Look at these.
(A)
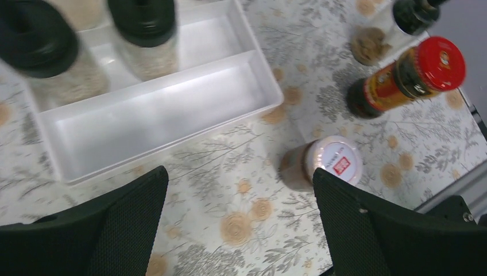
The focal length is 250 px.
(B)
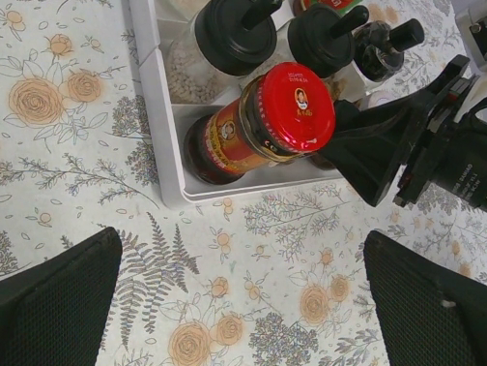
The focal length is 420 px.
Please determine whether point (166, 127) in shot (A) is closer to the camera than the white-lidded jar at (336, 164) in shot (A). No.
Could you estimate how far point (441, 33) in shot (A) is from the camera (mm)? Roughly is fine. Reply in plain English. Along the camera's viewing axis, point (441, 33) in shot (A) is 523 millimetres out.
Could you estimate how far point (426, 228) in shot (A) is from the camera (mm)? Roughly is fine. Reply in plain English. The camera is separated from point (426, 228) in shot (A) by 61 millimetres.
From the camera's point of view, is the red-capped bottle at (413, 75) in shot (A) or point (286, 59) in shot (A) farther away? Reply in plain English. Depth comparison of point (286, 59) in shot (A) and the red-capped bottle at (413, 75) in shot (A): the farther is point (286, 59) in shot (A).
